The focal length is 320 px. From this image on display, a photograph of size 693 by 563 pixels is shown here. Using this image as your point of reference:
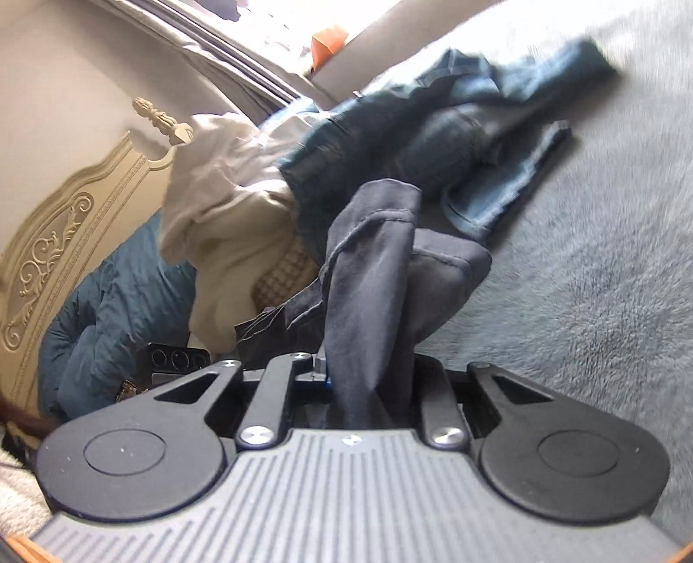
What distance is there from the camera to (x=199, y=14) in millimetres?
1167

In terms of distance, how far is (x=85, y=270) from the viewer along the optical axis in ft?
3.034

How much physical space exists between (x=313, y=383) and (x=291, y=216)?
333 millimetres

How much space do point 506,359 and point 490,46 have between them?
1.683 feet

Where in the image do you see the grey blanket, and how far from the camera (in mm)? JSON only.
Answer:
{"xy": [584, 259], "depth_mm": 161}

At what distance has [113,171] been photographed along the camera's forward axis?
1.043 meters

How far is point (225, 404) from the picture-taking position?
0.071m

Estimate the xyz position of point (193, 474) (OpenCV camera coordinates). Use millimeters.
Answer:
(-30, 37, 44)

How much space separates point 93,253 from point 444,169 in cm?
129.9

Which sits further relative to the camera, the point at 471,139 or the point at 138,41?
the point at 138,41

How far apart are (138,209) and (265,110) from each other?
79.1 cm

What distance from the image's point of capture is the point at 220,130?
0.455 meters

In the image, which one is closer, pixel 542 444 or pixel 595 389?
pixel 542 444

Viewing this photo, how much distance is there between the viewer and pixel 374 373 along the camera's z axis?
0.081 m

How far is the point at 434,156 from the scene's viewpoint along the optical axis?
0.934 ft

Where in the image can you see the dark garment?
(377, 269)

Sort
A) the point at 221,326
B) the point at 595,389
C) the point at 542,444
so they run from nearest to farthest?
1. the point at 542,444
2. the point at 595,389
3. the point at 221,326

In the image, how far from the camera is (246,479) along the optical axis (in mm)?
46

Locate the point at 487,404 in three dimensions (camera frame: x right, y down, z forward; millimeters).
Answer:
(33, 34, 71)
